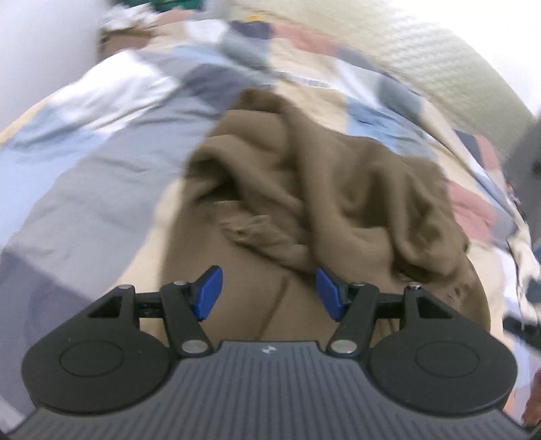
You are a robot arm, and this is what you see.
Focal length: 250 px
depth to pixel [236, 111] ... 14.8 inches
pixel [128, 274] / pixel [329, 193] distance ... 9.3 inches
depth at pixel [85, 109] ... 12.7 inches
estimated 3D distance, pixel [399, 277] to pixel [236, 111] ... 13.0 inches
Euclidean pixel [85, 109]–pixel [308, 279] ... 17.5 inches
